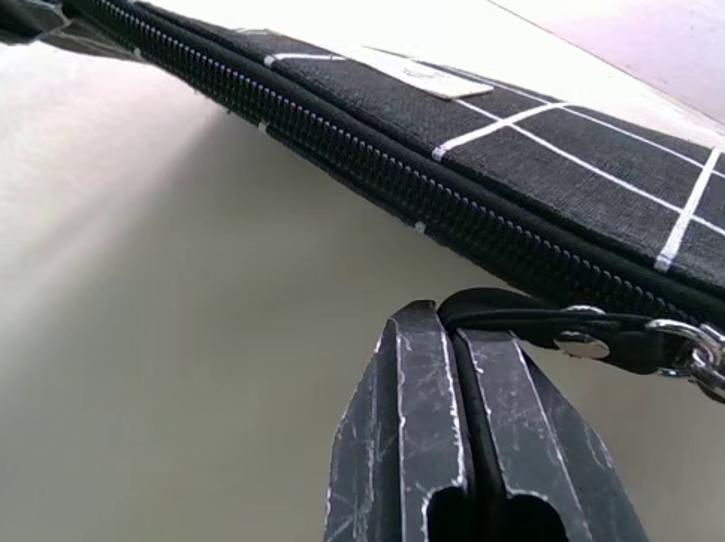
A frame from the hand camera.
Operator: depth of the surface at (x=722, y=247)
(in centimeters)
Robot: Depth: 9.4 cm.
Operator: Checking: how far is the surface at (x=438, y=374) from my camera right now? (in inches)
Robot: Approximately 2.7 in.
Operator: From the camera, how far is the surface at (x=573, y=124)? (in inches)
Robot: Approximately 5.2 in.
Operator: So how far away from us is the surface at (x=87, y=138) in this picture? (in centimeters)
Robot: It's roughly 25.1 cm from the lens.
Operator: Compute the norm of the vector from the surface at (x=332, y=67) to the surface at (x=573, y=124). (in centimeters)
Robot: Roughly 5.7 cm in a straight line.
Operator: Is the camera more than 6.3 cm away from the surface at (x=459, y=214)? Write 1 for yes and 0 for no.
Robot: 1
